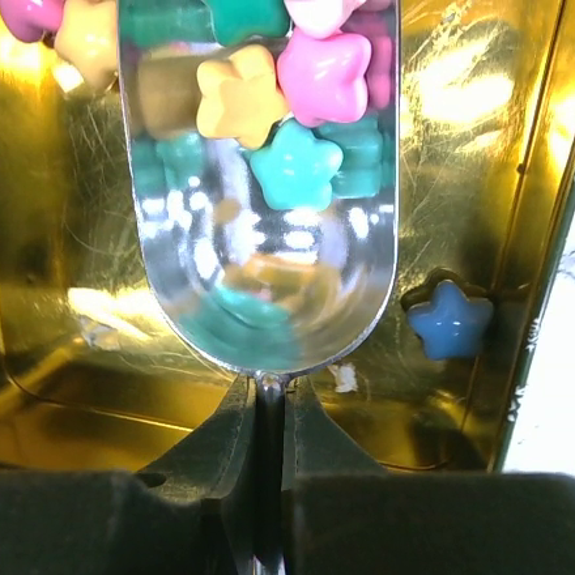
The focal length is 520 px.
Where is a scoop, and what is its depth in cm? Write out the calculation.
Location: (260, 136)
Endpoints: (143, 254), (396, 254)
Size in the image = 396 - 143 = 253 px
True size ≈ 5.9 cm
Depth = focal length × true size / size in the image = 520 × 5.9 / 253 = 12.1 cm
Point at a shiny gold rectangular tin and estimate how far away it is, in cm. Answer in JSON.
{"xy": [4, 216], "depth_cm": 16.9}
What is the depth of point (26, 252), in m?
0.174
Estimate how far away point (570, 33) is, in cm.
11.6
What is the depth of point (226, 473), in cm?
7.7
